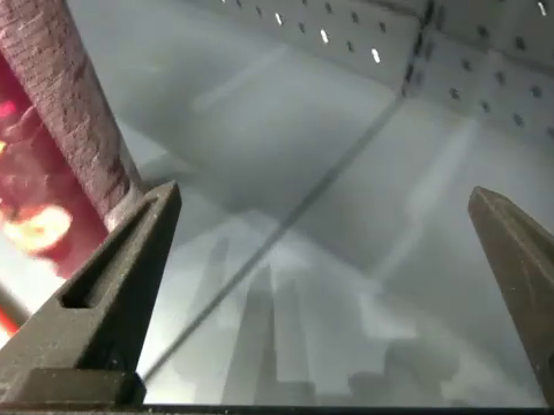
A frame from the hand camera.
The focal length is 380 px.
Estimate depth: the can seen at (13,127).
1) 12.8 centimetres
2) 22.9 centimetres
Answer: 1
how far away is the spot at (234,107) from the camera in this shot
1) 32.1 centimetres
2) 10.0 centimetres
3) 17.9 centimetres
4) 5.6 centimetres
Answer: 1
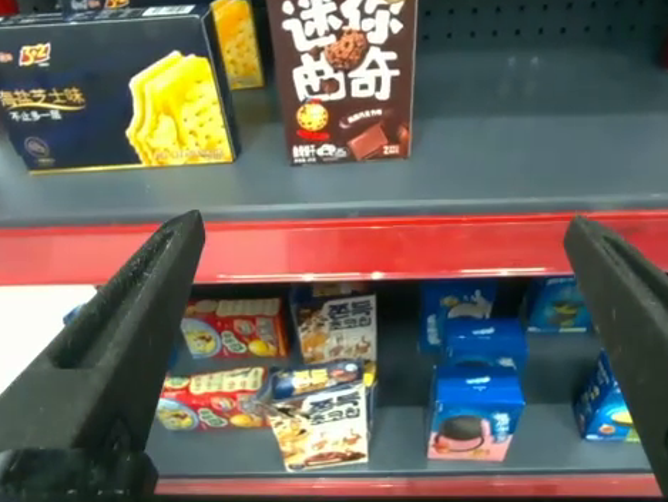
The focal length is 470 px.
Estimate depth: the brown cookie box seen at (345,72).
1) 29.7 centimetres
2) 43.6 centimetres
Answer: 1
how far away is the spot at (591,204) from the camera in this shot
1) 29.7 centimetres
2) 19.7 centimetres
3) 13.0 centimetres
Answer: 1
